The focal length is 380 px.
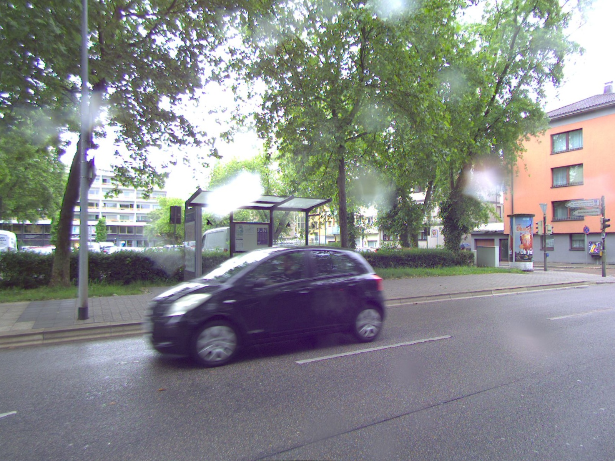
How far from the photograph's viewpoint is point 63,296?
8953 mm

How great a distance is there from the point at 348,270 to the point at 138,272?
9335 millimetres

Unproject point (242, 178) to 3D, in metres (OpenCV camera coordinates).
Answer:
(-6.97, -5.43, 40.62)

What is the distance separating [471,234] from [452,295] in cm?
3085

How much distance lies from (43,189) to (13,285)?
161ft

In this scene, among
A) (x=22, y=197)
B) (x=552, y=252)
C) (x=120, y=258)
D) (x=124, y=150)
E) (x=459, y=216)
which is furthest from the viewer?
(x=22, y=197)

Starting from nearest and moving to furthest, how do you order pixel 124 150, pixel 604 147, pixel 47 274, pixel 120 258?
pixel 47 274
pixel 120 258
pixel 124 150
pixel 604 147

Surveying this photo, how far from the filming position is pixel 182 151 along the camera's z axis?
13.8 meters

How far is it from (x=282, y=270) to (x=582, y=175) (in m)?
34.0

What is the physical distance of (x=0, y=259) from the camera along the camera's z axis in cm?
1119

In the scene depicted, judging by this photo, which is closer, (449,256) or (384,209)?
(449,256)

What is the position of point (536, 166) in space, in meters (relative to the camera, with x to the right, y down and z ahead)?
(20.18, -5.45, 33.70)

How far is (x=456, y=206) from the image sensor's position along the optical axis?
20.8m

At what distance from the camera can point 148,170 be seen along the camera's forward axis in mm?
15494

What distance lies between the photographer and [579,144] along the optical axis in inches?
1220

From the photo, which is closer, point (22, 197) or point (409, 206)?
point (409, 206)

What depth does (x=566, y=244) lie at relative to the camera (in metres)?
32.0

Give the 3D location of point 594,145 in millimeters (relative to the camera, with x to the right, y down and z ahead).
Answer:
(22646, -6476, 30179)

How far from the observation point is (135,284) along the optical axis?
429 inches

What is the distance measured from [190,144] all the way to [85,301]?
24.4ft

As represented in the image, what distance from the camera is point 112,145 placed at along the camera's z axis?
15.0 metres

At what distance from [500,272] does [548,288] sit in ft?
12.3

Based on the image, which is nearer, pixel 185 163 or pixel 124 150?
pixel 185 163
